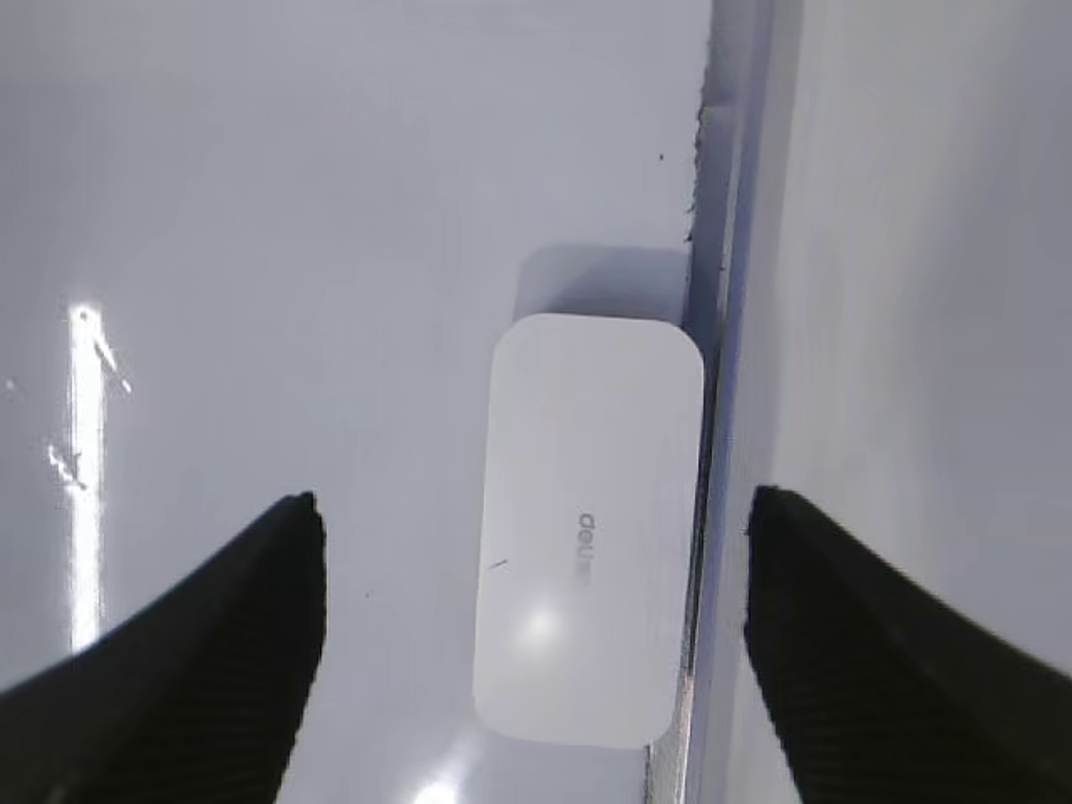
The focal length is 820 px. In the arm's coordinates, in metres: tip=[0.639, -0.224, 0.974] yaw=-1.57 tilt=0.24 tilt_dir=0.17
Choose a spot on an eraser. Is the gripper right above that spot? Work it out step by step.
Eraser: pixel (587, 521)
Where the gripper would land: (540, 384)
Offset right in the image ≈ 0.014 m
Offset up in the image ≈ -0.040 m
Image right, in the arm's axes = (cos(yaw), sin(yaw)) = (cos(-1.57), sin(-1.57)) = (0.001, -1.000)
Image up, in the arm's axes = (-sin(yaw), cos(yaw)) = (1.000, 0.001)
Move = offset right × image right + offset up × image up = 0.014 × (0.001, -1.000) + (-0.040) × (1.000, 0.001) = (-0.040, -0.014) m
New position = tip + move = (0.639, -0.224) + (-0.040, -0.014) = (0.599, -0.238) m
Distance to move = √((-0.040)² + (-0.014)²) = 0.042 m
Lined up (within 0.02 m)? 0.042 ≥ 0.02, so no
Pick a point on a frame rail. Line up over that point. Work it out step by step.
Frame rail: pixel (729, 335)
Where the gripper would land: (540, 384)
Offset right in the image ≈ 0.058 m
Offset up in the image ≈ 0.010 m
Image right, in the arm's axes = (cos(yaw), sin(yaw)) = (cos(-1.57), sin(-1.57)) = (0.001, -1.000)
Image up, in the arm's axes = (-sin(yaw), cos(yaw)) = (1.000, 0.001)
Move = offset right × image right + offset up × image up = 0.058 × (0.001, -1.000) + 0.010 × (1.000, 0.001) = (0.010, -0.058) m
New position = tip + move = (0.639, -0.224) + (0.010, -0.058) = (0.649, -0.282) m
Distance to move = √(0.010² + (-0.058)²) = 0.059 m
Lined up to begin with (within 0.02 m)? 0.059 ≥ 0.02, so no
